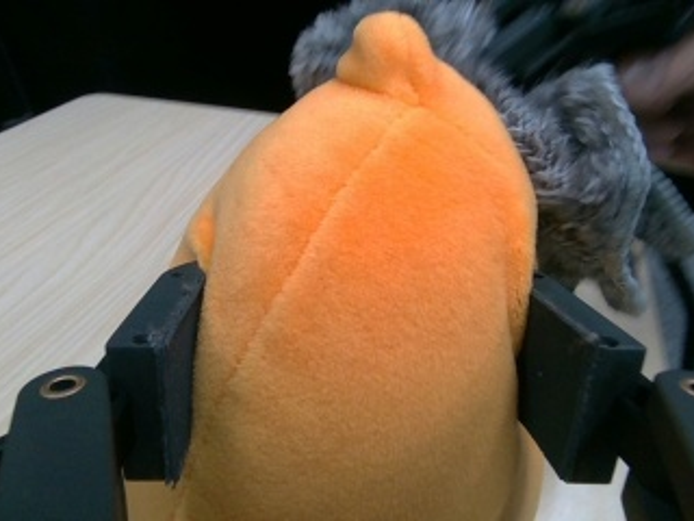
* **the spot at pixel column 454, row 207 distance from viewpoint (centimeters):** 7.9
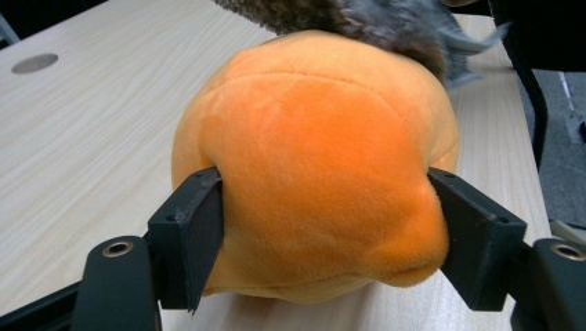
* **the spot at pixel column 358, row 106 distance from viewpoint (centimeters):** 7.8
